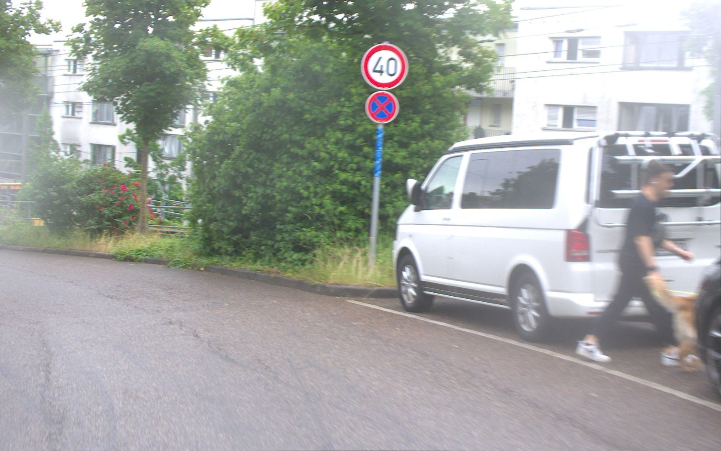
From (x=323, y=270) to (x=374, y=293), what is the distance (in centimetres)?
179

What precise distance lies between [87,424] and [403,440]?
220cm

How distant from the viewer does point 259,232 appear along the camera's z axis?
21755mm

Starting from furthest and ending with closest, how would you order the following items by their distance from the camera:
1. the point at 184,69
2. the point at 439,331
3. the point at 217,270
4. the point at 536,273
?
the point at 184,69 → the point at 217,270 → the point at 439,331 → the point at 536,273

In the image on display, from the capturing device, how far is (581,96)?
169 feet

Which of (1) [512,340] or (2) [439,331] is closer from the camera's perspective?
(1) [512,340]

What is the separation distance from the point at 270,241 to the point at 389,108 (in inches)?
189

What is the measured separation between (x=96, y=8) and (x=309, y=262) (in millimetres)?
10147

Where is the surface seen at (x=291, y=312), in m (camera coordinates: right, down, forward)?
(-0.80, 1.09, 15.52)

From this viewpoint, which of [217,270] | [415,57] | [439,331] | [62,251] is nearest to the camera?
[439,331]

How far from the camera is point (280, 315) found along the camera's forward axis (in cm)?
1511

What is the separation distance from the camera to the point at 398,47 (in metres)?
16.8

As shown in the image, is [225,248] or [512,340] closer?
[512,340]

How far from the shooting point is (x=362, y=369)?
1108cm

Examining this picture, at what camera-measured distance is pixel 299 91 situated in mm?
17900

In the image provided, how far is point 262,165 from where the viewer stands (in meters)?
20.2

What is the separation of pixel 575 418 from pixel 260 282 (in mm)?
11277

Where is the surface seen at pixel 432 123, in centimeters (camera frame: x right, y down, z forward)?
(103, -135, 1792)

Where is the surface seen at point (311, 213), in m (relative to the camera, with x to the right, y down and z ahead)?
(-0.68, -0.11, 18.73)

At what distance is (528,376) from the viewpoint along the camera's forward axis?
10236 millimetres

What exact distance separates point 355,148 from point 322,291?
2.02 metres

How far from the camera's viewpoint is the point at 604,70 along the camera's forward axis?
50.7m

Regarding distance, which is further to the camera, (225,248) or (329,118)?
(225,248)
